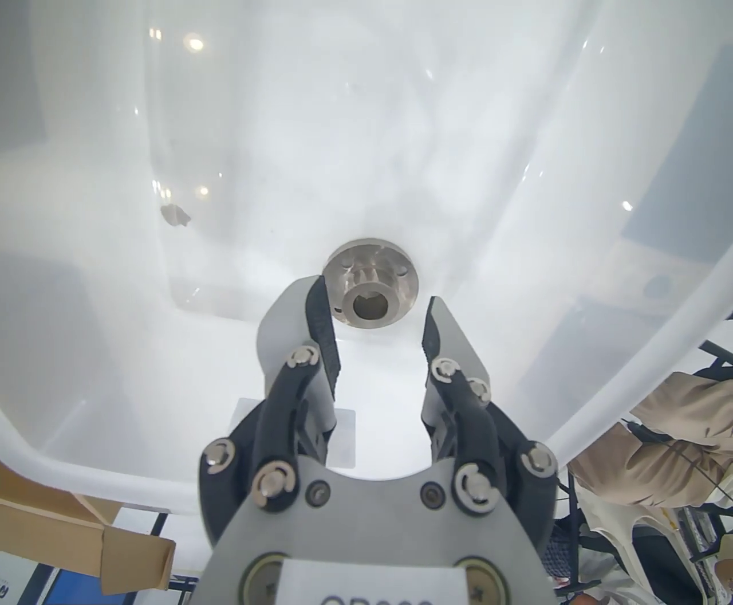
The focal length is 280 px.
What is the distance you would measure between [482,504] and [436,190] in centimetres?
12.7

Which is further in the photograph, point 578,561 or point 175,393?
point 578,561

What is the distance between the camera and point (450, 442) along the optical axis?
0.074 m

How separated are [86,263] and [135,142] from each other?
0.244ft

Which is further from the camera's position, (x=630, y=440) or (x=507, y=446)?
(x=630, y=440)

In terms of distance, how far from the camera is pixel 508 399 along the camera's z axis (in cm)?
23.4

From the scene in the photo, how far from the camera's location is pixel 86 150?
0.368ft

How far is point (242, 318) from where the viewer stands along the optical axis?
6.62 inches

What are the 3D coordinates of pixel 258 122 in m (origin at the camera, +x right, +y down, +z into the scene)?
(-0.044, -0.077, 0.114)

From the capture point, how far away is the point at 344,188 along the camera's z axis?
13.1cm

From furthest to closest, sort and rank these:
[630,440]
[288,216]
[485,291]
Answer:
[630,440], [485,291], [288,216]

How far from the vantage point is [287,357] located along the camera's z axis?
9.3 cm

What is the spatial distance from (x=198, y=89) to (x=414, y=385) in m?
0.214

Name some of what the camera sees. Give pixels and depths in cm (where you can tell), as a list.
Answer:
- flange [370,283]: 13.8 cm
- small dark fleck [174,215]: 13.2 cm
- clear plastic bin [240,144]

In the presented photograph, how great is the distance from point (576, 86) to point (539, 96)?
0.69 inches

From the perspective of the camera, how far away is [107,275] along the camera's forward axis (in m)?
0.144

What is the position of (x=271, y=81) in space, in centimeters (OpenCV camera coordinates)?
(-3.7, -9.0, 10.6)

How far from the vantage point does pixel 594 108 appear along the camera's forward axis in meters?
0.115
